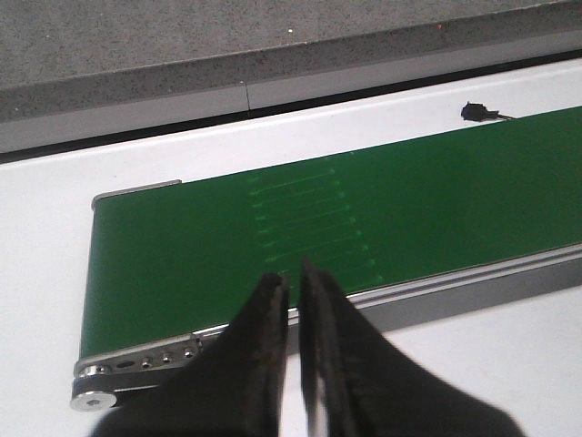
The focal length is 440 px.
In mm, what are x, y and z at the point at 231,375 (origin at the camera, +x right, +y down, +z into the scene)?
(-9, 27, 70)

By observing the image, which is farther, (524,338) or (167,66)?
(167,66)

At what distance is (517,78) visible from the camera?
61.3 centimetres

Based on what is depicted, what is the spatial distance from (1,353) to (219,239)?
8.16 inches

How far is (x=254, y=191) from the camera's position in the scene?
0.40m

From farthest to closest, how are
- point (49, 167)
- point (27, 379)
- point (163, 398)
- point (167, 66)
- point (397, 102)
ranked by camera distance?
point (397, 102) > point (49, 167) > point (167, 66) > point (27, 379) > point (163, 398)

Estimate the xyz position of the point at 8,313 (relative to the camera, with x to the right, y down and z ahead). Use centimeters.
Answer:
(-25.2, 10.3, 40.0)

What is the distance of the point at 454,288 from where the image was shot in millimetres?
342

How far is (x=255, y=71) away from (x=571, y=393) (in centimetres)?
43.8

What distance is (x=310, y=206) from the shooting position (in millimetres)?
381

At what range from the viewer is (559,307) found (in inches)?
14.93

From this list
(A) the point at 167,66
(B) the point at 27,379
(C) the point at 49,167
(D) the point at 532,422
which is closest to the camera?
(D) the point at 532,422

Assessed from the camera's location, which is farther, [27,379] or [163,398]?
[27,379]

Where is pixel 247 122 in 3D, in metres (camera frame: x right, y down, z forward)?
(-0.057, -0.099, 0.579)

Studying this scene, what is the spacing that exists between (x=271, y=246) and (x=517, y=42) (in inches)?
18.48

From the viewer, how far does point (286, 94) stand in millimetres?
575

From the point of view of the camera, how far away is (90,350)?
30.1cm

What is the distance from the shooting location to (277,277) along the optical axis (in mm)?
113

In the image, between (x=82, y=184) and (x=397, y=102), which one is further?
(x=397, y=102)

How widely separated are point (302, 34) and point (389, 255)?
31.2 cm

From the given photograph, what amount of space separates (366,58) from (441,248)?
0.30 m

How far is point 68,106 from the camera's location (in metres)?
0.52

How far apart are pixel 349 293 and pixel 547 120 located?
276 millimetres
